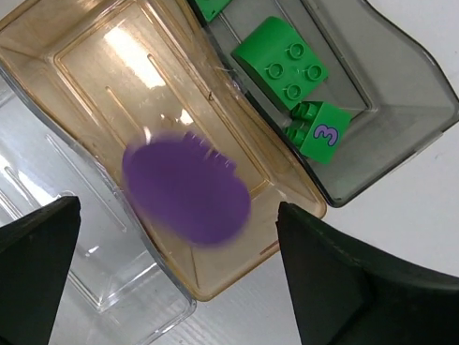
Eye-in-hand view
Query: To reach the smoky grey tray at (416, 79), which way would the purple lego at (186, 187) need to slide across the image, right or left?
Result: right
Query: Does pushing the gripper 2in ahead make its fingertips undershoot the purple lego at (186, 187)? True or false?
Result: false
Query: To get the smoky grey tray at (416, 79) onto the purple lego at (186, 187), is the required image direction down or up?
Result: down
